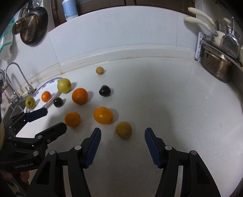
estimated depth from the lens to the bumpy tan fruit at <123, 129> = 14 cm.
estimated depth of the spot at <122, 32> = 29 cm.
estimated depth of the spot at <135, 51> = 35 cm.
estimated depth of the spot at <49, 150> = 14 cm.
